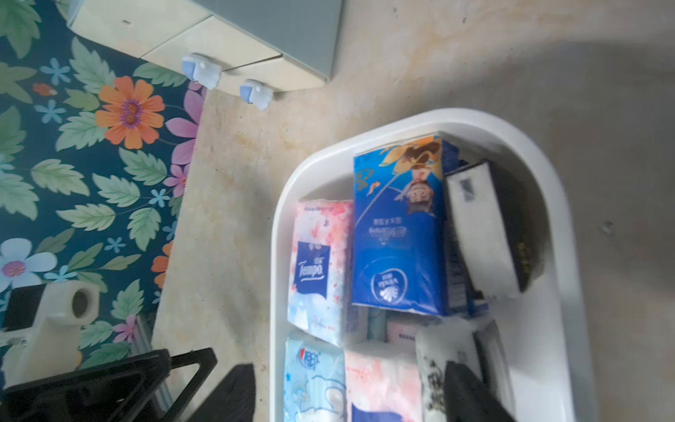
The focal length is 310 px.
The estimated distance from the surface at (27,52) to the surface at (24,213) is 0.205 metres.
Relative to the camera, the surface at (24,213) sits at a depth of 0.439 metres.
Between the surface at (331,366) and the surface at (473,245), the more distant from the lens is the surface at (331,366).
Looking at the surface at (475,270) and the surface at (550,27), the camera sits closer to the surface at (475,270).
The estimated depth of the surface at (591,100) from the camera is 0.145 metres.
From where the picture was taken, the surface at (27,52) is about 0.391 metres away.
